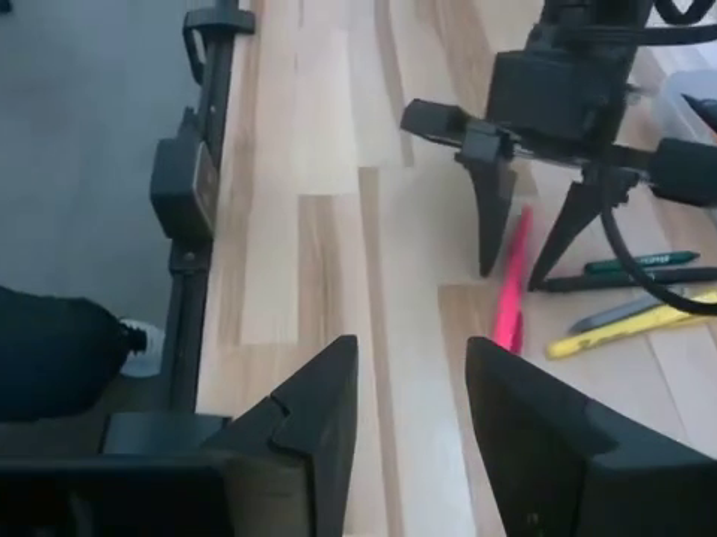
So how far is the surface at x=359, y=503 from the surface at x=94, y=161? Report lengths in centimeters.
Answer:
139.3
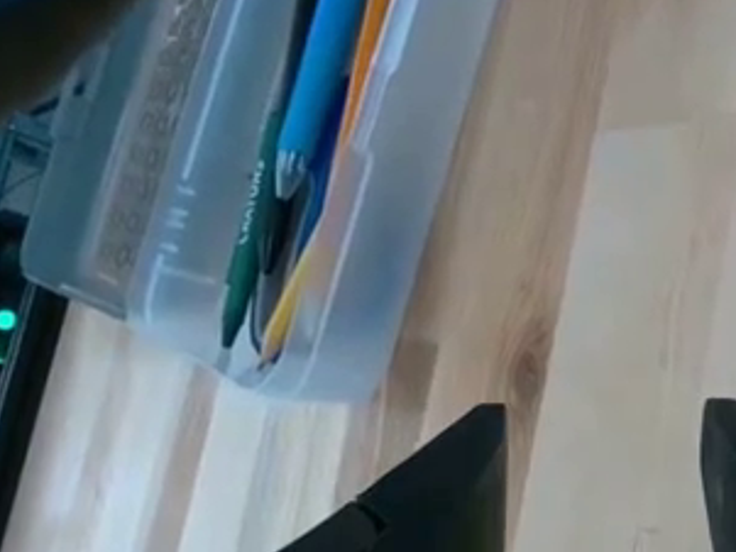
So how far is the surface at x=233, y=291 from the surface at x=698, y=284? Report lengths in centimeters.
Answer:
16.9
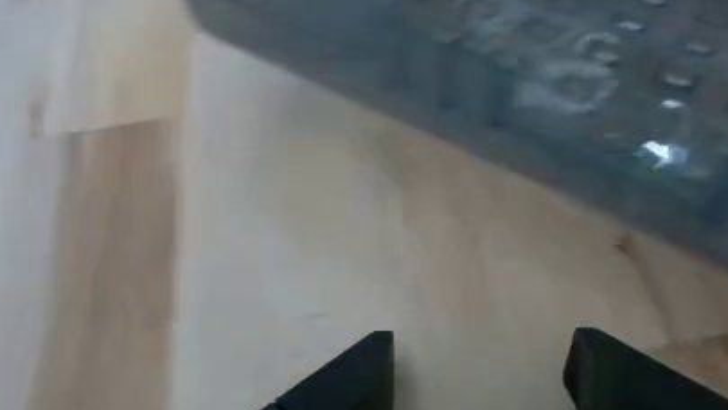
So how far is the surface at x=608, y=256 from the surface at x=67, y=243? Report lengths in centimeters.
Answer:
13.1
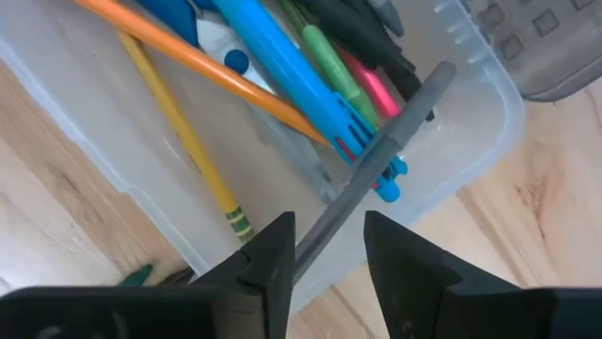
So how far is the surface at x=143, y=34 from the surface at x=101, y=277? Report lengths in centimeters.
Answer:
11.3
